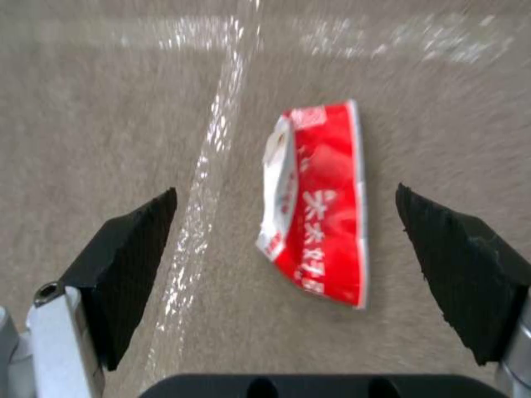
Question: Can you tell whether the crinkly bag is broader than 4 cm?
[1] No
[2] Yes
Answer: [2] Yes

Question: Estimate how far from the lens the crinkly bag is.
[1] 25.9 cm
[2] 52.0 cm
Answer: [1] 25.9 cm

